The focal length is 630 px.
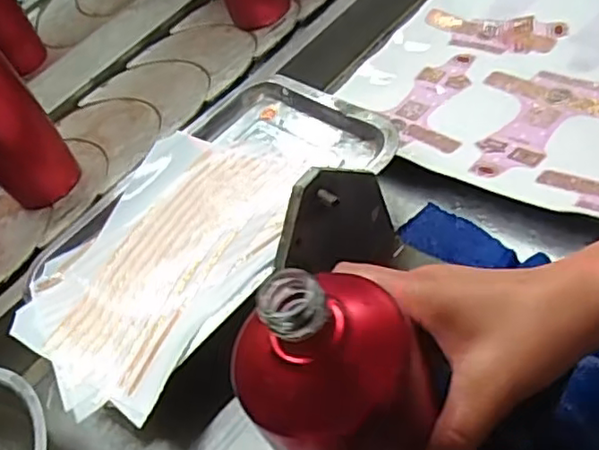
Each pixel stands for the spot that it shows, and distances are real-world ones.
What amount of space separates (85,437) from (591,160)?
0.443m

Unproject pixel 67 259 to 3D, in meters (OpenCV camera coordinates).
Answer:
(-0.203, 0.030, 0.553)

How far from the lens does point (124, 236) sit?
54.9 centimetres

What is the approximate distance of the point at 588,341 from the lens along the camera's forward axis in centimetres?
29.1

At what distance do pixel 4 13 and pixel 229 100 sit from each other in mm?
422

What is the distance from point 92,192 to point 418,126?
330mm

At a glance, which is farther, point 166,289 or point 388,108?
point 388,108

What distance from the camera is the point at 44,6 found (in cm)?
106.4

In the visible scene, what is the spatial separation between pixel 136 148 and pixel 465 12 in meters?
0.377

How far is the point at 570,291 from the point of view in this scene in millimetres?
296

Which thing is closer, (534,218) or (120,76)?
(534,218)

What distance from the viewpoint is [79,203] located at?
0.637 meters

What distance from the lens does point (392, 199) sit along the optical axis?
0.548 m

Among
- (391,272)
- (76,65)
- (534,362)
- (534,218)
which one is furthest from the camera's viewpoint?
(76,65)

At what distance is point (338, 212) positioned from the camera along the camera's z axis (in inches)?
17.11

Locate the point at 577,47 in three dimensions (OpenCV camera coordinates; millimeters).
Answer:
(255, -163, 583)

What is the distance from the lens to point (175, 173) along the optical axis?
58.1cm

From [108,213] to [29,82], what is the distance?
42.5 centimetres

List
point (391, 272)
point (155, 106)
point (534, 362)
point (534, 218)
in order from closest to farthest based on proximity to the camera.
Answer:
1. point (534, 362)
2. point (391, 272)
3. point (534, 218)
4. point (155, 106)

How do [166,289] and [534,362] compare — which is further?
[166,289]

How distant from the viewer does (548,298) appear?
0.297 meters

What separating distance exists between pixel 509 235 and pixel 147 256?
29.2cm

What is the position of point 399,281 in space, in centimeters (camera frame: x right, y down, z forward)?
(4.9, 2.7, 31.1)
